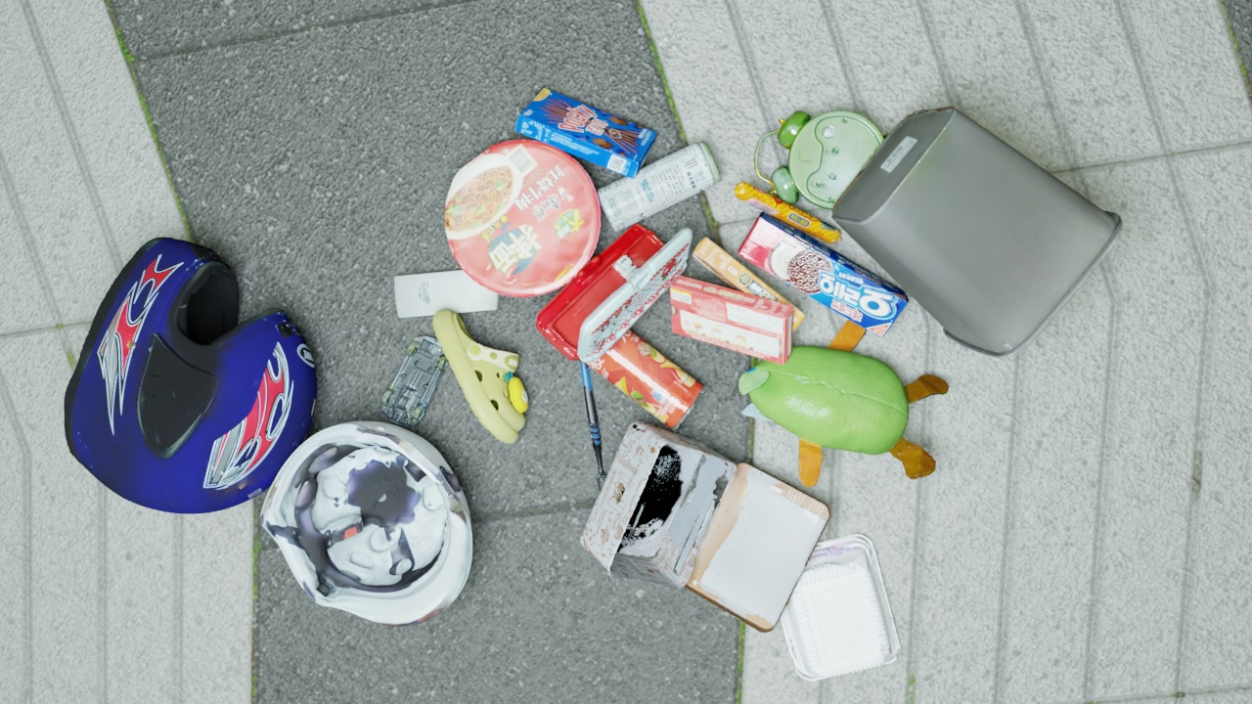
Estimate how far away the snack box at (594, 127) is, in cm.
110.1
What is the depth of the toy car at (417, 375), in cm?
116.2
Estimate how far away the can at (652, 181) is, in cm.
110.8
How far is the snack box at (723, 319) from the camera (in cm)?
108.2
